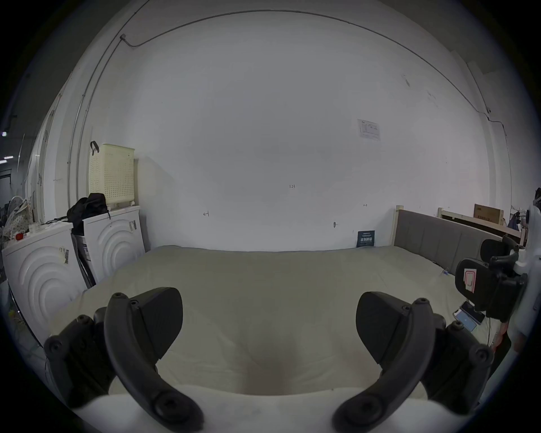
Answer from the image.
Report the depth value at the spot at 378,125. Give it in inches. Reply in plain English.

The distance from the camera to the spot at 378,125 is 39.8 in.

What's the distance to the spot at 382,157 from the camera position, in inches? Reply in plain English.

The spot at 382,157 is at a depth of 41.7 in.

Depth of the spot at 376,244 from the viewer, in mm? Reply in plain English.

The camera is separated from the spot at 376,244 by 1176 mm.

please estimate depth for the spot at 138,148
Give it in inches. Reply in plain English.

The spot at 138,148 appears at a camera distance of 40.1 in.

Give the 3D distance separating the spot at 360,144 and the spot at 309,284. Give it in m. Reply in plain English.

As the crow flies, the spot at 360,144 to the spot at 309,284 is 1.092 m.

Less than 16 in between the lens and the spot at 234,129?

no

